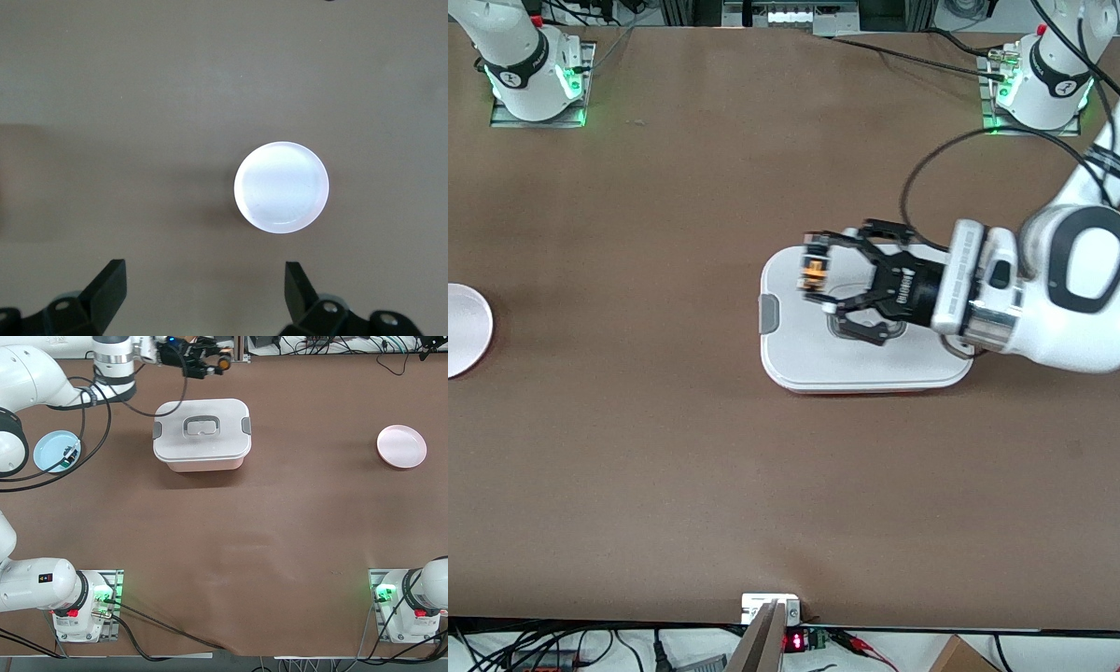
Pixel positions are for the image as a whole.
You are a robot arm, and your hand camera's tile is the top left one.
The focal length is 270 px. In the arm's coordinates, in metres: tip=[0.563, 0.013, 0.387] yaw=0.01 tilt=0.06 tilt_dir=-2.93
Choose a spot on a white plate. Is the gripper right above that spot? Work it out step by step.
White plate: pixel (281, 187)
Spot straight below the gripper: (229, 173)
Error right in the picture ≈ 0.105 m
Error up in the picture ≈ -0.029 m
Picture right, in the arm's axes = (cos(yaw), sin(yaw)) = (cos(0.01), sin(0.01)) = (1.000, 0.010)
Picture up, in the arm's axes = (-sin(yaw), cos(yaw)) = (-0.010, 1.000)
Move = error right × picture right + error up × picture up = 0.105 × (1.000, 0.010) + (-0.029) × (-0.010, 1.000) = (0.105, -0.028) m
New position = tip + move = (0.563, 0.013) + (0.105, -0.028) = (0.668, -0.015) m
Distance to move = √(0.105² + (-0.028)²) = 0.109 m
Lined up (within 0.02 m)? 0.109 ≥ 0.02, so no
